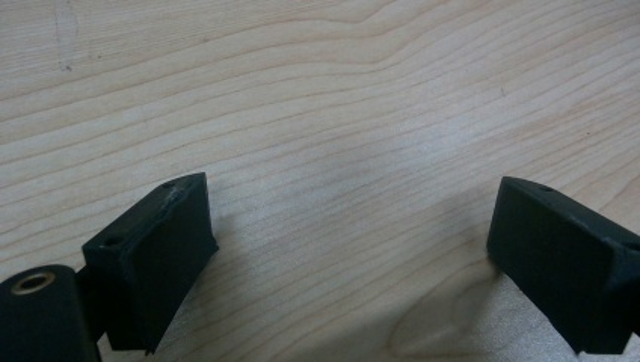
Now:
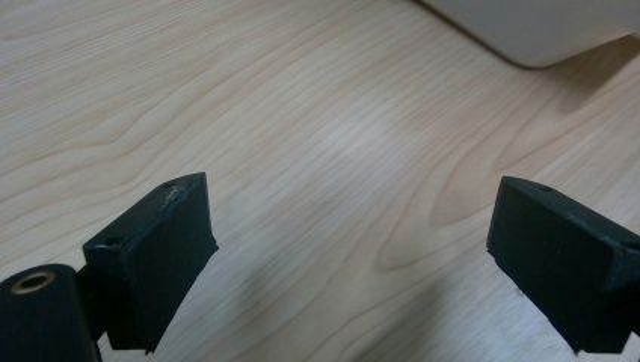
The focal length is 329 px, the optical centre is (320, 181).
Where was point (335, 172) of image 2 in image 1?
[602, 107]
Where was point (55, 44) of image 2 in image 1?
out of view
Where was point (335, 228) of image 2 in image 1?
[605, 161]
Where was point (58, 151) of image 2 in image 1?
[302, 19]
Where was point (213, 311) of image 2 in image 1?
[473, 204]
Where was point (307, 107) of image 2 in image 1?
[565, 36]
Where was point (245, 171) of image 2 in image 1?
[499, 82]
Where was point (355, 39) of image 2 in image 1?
out of view
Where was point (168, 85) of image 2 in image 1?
out of view
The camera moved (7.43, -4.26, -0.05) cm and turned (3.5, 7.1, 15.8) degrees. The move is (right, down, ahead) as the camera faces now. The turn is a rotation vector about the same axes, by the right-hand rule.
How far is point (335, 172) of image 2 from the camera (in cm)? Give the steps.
In image 1: (602, 107)
Lens distortion: small
With the camera's turn undone = (602, 107) rotated by (-3.5, -7.1, -15.8) degrees = (510, 72)
Shift in x = 510 - 335 = 175 px
Pixels from centre = 510 - 320 = 190 px
Depth = (focal length · move right - pixels from centre · move ahead) / shift = (329 · 7.43 - 190 · (-0.05)) / 175 = (2444.47 - (-9.5)) / 175 = 2453.97 / 175 = 14.0 cm
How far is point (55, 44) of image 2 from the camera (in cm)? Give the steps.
In image 1: out of view, so can't triangulate
Estimated depth ≈ 18.3 cm
